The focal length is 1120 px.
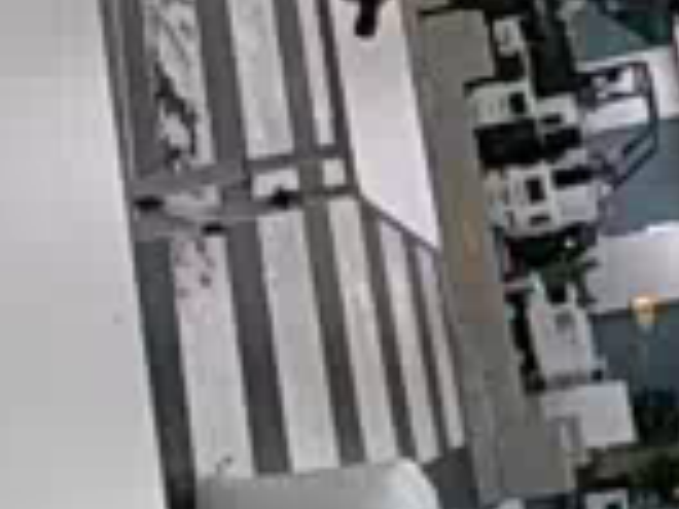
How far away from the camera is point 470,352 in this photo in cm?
700.1

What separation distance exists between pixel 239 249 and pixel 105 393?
265.2 cm

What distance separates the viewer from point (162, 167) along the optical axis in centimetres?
279.1

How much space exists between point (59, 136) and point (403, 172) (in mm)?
1116

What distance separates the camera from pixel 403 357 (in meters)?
5.20

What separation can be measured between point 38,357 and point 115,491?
0.321 ft

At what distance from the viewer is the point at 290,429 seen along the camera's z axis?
3435 mm

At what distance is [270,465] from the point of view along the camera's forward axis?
320.5cm

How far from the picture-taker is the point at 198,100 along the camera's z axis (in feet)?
10.16

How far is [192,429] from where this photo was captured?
2703 millimetres

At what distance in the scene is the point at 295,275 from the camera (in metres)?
3.77

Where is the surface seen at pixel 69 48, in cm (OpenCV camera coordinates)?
(-15.6, -11.9, 63.7)

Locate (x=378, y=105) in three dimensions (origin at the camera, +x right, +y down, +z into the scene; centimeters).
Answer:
(5.6, -22.0, 162.4)

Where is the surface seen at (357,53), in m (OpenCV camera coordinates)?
(0.025, -0.285, 1.559)

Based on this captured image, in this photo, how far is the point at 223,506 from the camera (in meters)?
2.55
